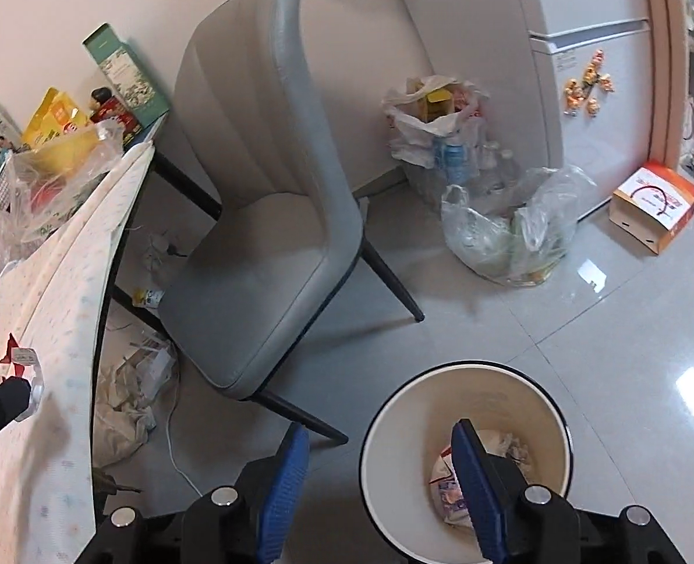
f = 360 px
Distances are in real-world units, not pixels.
direct distance pixel x=181, y=381–pixel x=312, y=307 - 92.5 centimeters.
farthest of pixel x=295, y=84 and pixel x=282, y=462 - Pixel x=295, y=84.
pixel x=312, y=307 distance from lens - 58.3 centimeters.
line length pixel x=282, y=462 to pixel x=255, y=42 - 65.4 centimeters.
camera range gap pixel x=181, y=381 over pixel x=255, y=42 - 71.5 centimeters.
pixel x=319, y=172 range from camera - 50.7 centimeters.
pixel x=394, y=282 to pixel x=319, y=172 dist - 38.5 centimeters.
pixel x=394, y=282 depth estimate - 82.3 centimeters.
